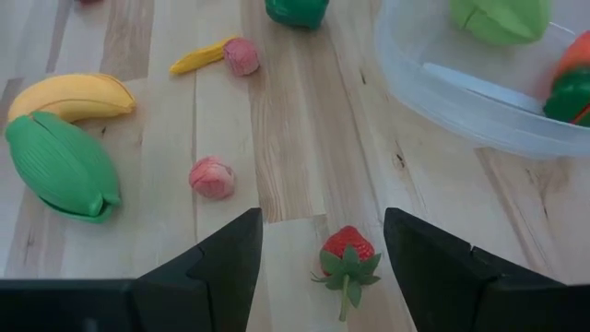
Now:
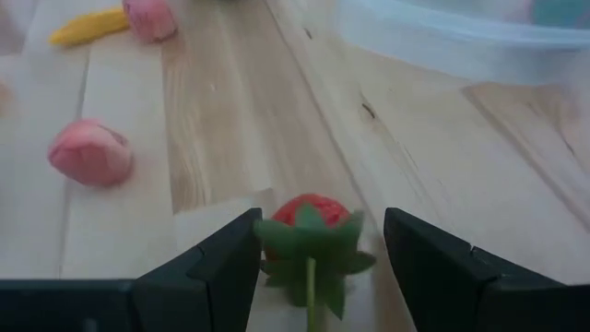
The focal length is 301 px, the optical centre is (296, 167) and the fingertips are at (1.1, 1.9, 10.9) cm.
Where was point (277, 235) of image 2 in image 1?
[329, 261]
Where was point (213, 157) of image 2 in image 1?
[287, 184]
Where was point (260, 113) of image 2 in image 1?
[320, 152]
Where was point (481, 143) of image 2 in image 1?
[478, 198]
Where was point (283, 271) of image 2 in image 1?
[333, 282]
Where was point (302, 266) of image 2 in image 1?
[342, 279]
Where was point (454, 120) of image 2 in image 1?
[463, 176]
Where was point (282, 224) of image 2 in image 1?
[333, 255]
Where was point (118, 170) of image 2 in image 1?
[228, 191]
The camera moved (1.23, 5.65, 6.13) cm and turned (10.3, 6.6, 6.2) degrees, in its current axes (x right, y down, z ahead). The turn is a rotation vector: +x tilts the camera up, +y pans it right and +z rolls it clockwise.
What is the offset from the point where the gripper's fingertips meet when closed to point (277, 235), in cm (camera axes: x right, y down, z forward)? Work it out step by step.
In image 1: (329, 261)
Lens distortion: small
With the camera's turn undone = (329, 261) rotated by (-10.3, -6.6, -6.2) degrees = (309, 321)
Shift in y = 321 - 235 = 86 px
Pixels from centre = 321 - 167 = 154 px
Depth = (focal length · move down - pixels from centre · move ahead) / shift = (301 · 5.65 - 154 · 6.13) / 86 = (1700.65 - 944.02) / 86 = 756.63 / 86 = 8.8 cm
Right of the camera = (x - centre x) · depth / focal length = (277 - 296) · 8.8 / 301 = -0.6 cm
Down from the camera = (y - centre y) · depth / focal length = (235 - 167) · 8.8 / 301 = 2.0 cm
From the fingertips = (right, down, depth) - fingertips = (-0.6, 2.0, 8.8) - (1.1, 1.9, 10.9) = (-1.7, 0.1, -2.1) cm
Between the fingers? yes
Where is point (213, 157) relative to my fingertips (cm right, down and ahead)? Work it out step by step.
In image 1: (287, 184)
Lens distortion: small
With the camera's turn undone = (287, 184) rotated by (-10.3, -6.6, -6.2) degrees = (256, 243)
Shift in y = 243 - 157 = 86 px
Pixels from centre = 243 - 167 = 76 px
Depth = (focal length · move down - pixels from centre · move ahead) / shift = (301 · 5.65 - 76 · 6.13) / 86 = (1700.65 - 465.88) / 86 = 1234.77 / 86 = 14.4 cm
Right of the camera = (x - centre x) · depth / focal length = (213 - 296) · 14.4 / 301 = -4.0 cm
Down from the camera = (y - centre y) · depth / focal length = (157 - 167) · 14.4 / 301 = -0.5 cm
From the fingertips = (right, down, depth) - fingertips = (-4.0, -0.5, 14.4) - (1.1, 1.9, 10.9) = (-5.1, -2.4, 3.5) cm
Between the fingers? no
